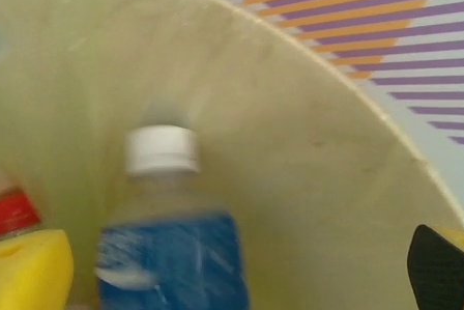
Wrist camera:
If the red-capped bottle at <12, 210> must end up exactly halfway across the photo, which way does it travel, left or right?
right
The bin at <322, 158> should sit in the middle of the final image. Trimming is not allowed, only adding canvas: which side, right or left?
right
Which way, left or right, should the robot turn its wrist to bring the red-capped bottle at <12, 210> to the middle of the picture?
left
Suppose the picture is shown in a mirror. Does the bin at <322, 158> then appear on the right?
no
